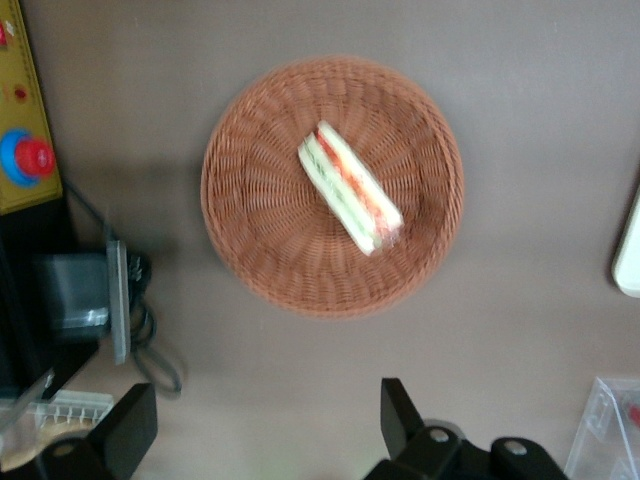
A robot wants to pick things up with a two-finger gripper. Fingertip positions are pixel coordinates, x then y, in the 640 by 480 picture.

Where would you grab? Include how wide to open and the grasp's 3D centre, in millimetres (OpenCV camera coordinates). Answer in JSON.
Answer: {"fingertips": [[332, 226], [403, 197]], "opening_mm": 77, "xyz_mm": [45, -33, 393]}

